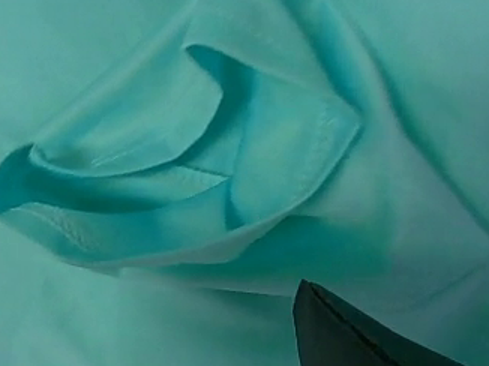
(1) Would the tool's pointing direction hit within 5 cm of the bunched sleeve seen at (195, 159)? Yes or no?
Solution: Yes
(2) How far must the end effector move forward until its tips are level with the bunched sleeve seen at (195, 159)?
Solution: 2.7 in
